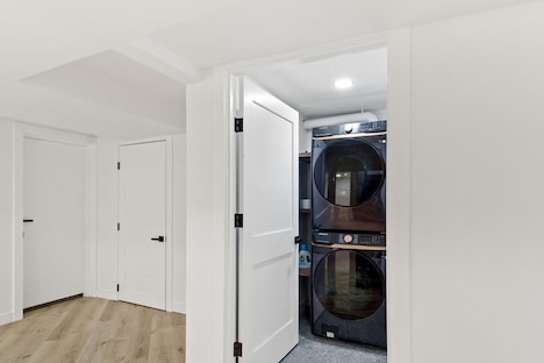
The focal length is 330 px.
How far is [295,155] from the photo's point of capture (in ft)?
8.84

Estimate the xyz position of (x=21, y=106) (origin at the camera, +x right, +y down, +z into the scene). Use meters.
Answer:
(-1.93, -0.57, 2.57)

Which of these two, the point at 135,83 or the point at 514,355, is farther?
the point at 135,83

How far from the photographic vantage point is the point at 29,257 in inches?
136

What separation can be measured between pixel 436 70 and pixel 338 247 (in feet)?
5.34

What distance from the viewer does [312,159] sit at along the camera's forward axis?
290 centimetres

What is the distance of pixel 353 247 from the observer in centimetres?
265

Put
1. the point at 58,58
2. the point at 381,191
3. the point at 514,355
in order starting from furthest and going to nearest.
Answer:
the point at 381,191, the point at 58,58, the point at 514,355

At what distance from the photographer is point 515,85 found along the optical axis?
4.35ft

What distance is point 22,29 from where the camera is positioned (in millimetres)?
1377

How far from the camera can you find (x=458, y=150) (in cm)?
140

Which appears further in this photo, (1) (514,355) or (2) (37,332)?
(2) (37,332)

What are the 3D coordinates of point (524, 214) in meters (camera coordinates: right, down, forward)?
(0.97, 0.13, 1.29)

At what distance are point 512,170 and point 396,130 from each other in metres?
0.46

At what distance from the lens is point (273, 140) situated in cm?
236

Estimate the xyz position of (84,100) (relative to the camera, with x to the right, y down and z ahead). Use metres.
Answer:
(-1.39, -0.60, 2.48)

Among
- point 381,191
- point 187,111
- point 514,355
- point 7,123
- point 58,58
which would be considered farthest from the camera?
point 7,123

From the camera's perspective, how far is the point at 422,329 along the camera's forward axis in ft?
4.67

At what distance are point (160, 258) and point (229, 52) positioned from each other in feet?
8.52

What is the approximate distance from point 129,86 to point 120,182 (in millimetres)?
1782

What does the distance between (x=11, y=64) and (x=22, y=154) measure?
1.97 m

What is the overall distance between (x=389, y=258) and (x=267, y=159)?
1.08 m
